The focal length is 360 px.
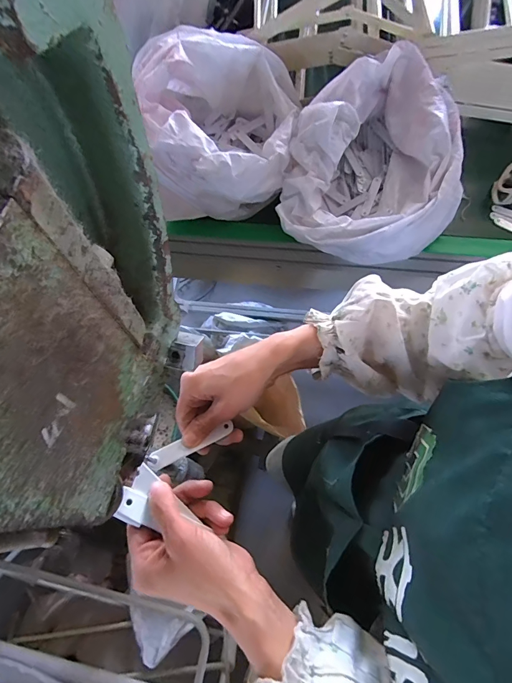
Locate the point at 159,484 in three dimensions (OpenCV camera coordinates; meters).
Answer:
(-0.081, 0.121, 0.304)

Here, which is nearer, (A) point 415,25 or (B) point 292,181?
(B) point 292,181

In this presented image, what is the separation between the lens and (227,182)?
599 millimetres

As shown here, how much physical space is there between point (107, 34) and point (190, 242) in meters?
0.639

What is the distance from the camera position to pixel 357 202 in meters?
0.716

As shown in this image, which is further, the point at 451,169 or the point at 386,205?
the point at 386,205

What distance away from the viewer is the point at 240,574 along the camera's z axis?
274 millimetres

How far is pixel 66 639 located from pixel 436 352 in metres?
1.278

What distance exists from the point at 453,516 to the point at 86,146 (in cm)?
27.4

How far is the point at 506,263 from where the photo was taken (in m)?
0.298

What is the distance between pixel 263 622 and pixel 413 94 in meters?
0.830

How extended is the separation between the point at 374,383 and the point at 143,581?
26.4 centimetres

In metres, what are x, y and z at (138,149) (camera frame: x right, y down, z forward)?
(-0.051, -0.084, 0.157)

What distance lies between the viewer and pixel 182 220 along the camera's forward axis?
0.708 meters

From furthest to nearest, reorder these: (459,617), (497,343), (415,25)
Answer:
1. (415,25)
2. (497,343)
3. (459,617)

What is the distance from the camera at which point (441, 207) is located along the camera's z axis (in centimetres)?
61.7

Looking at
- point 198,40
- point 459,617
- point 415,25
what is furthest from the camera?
point 415,25

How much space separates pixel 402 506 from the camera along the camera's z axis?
29.3 cm

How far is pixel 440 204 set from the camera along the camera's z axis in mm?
611

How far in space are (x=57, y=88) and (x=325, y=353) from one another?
0.276 m

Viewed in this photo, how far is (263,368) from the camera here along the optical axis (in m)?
0.331

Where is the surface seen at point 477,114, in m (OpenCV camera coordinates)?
(0.498, -0.509, 0.810)

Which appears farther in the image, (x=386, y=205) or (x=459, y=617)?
(x=386, y=205)
